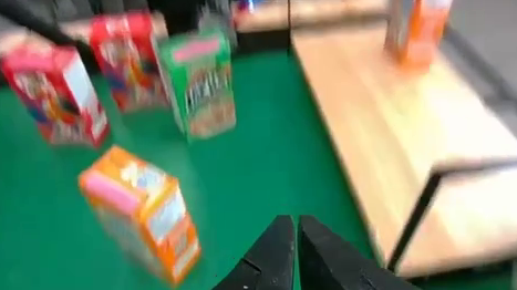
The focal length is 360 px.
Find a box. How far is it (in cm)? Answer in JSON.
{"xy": [131, 192], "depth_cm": 26.9}
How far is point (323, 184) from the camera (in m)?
0.424
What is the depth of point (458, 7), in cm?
234.3
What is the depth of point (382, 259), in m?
0.318
